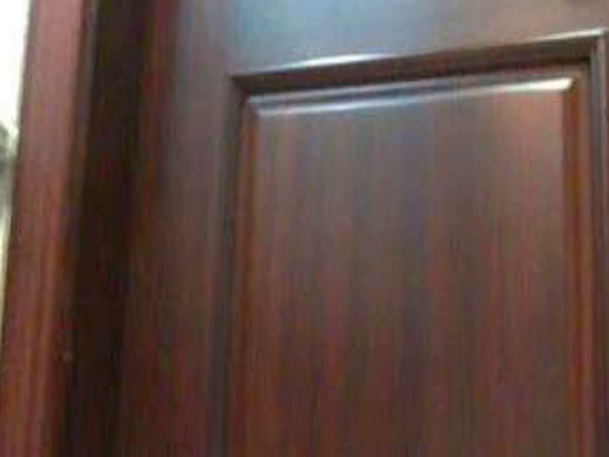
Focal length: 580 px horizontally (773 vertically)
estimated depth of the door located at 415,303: 63.8 cm.
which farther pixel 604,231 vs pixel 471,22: Pixel 471,22.
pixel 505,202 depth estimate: 62.3 cm.
